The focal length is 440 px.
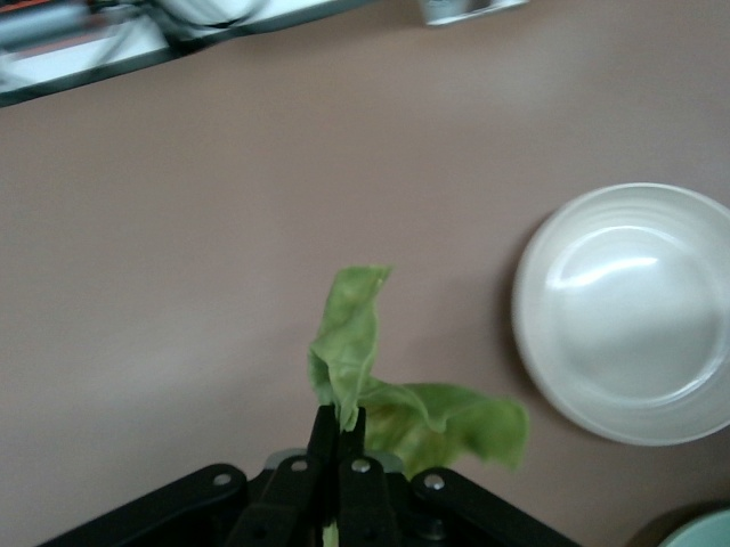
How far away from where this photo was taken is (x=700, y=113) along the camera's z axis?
0.372 metres

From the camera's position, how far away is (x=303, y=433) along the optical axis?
35.6cm

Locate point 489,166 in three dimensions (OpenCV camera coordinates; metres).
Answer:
(0.103, -0.095, 0.374)

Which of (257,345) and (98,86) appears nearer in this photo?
(257,345)

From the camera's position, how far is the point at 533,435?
13.64 inches

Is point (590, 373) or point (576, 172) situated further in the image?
point (576, 172)

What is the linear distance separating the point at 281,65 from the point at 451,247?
8.79 inches

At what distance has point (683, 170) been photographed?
0.367 metres

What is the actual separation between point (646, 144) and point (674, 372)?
0.189m

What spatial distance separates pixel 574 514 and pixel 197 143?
17.17 inches

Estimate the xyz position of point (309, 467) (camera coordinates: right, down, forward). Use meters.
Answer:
(-0.015, 0.050, 0.116)

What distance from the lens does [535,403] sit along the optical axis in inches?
13.74

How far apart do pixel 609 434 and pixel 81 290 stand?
1.455 feet

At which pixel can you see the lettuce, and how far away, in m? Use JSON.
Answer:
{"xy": [347, 348], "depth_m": 0.146}

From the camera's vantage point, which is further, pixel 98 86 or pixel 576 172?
pixel 98 86

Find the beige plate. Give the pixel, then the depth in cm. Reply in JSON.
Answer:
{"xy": [622, 315], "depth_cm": 34.9}

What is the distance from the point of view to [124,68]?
0.402 m

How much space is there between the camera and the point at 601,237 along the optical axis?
0.359 m

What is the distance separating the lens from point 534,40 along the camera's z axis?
1.266 ft
